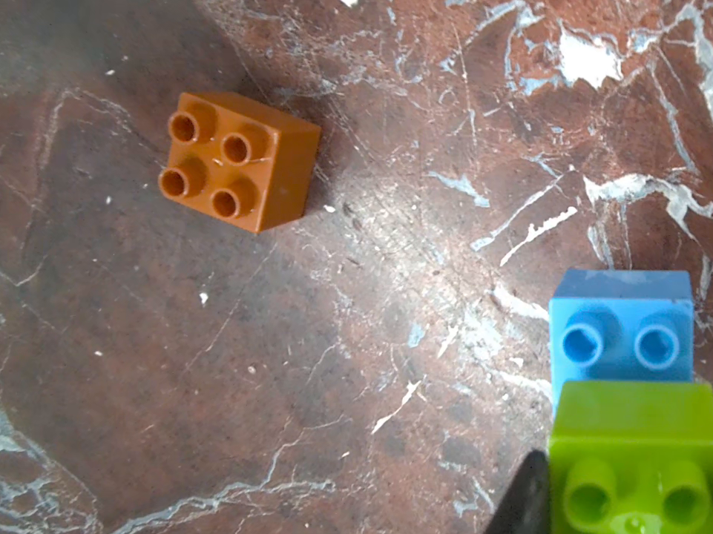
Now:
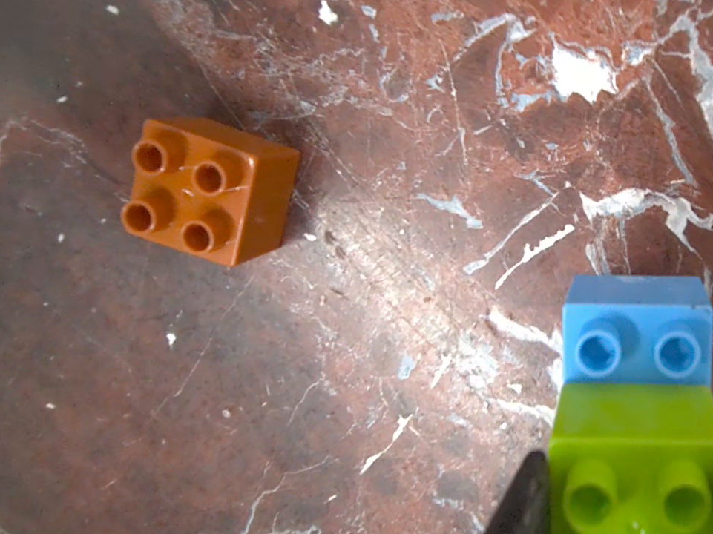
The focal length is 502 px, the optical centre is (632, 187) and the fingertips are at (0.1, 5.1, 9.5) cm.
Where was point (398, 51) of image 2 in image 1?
[413, 34]
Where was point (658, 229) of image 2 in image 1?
[658, 215]
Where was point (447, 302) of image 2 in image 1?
[454, 276]
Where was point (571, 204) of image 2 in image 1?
[575, 187]
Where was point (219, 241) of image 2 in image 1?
[245, 208]
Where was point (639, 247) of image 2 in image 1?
[640, 231]
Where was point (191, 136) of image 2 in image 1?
[221, 109]
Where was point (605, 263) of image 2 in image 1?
[606, 246]
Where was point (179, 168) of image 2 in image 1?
[210, 139]
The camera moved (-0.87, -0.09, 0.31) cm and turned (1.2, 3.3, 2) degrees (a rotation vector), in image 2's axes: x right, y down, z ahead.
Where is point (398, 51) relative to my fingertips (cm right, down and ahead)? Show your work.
In image 1: (413, 34)
Lens distortion: small
Without the rotation = (413, 34) rotated by (-1.2, -3.3, -2) degrees = (374, 50)
Disparity in x = 374 - 398 = -24 px
Pixels from centre = 374 - 632 = -258 px
Depth = (focal length * move right - pixels from centre * move ahead) / disparity = (502 * (-0.87) - (-258) * 0.31) / (-24) = (-436.74 - (-79.98)) / (-24) = -356.76 / (-24) = 14.9 cm
Right of the camera: about -6.9 cm
Down from the camera: about -3.8 cm
Offset = (right, down, depth) - fingertips = (-6.9, -3.8, 14.9) - (0.1, 5.1, 9.5) = (-7.0, -8.9, 5.4) cm
Between the fingers? no
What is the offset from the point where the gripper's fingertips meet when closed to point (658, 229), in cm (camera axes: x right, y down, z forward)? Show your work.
In image 1: (658, 215)
Lens distortion: small
Without the rotation = (658, 215) rotated by (-1.2, -3.3, -2) degrees = (630, 225)
Disparity in x = 630 - 658 = -28 px
Pixels from centre = 630 - 632 = -2 px
Depth = (focal length * move right - pixels from centre * move ahead) / disparity = (502 * (-0.87) - (-2) * 0.31) / (-28) = (-436.74 - (-0.62)) / (-28) = -436.12 / (-28) = 15.6 cm
Right of the camera = (x - centre x) * depth / focal length = (658 - 632) * 15.6 / 502 = 0.8 cm
Down from the camera = (y - centre y) * depth / focal length = (229 - 187) * 15.6 / 502 = 1.3 cm
Offset = (right, down, depth) - fingertips = (0.8, 1.3, 15.6) - (0.1, 5.1, 9.5) = (0.7, -3.8, 6.1) cm
Between the fingers? no
